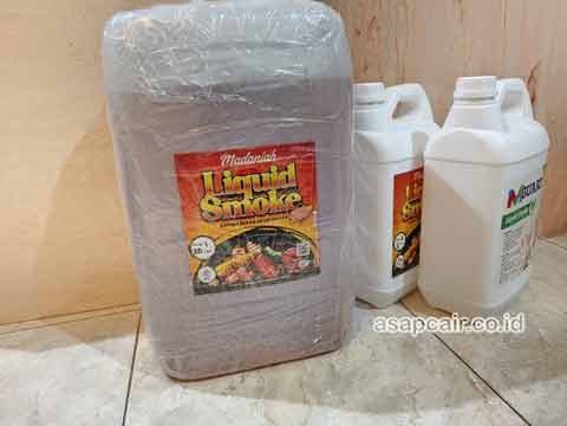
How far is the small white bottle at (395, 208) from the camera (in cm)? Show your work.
Edges: (395, 85), (395, 302)
Physical size ≈ 34.3 cm
Size in the image = 302 − 85 = 217 px
Focal length ≈ 380 px
Depth = focal length × physical size ÷ size in the image = 380 × 34.3 ÷ 217 = 60.1 cm
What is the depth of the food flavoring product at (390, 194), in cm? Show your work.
Edges: (381, 82), (384, 307)
Physical size ≈ 35.4 cm
Size in the image = √((384 − 381)² + (307 − 82)²) = 225 px
Depth = focal length × physical size ÷ size in the image = 380 × 35.4 ÷ 225 = 59.8 cm
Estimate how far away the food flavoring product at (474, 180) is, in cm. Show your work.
Edges: (494, 76), (459, 314)
Physical size ≈ 35.8 cm
Size in the image = √((494 − 459)² + (314 − 76)²) = 241 px
Depth = focal length × physical size ÷ size in the image = 380 × 35.8 ÷ 241 = 56.4 cm
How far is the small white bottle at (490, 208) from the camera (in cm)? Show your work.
Edges: (495, 76), (466, 314)
Physical size ≈ 35.8 cm
Size in the image = √((495 − 466)² + (314 − 76)²) = 240 px
Depth = focal length × physical size ÷ size in the image = 380 × 35.8 ÷ 240 = 56.7 cm
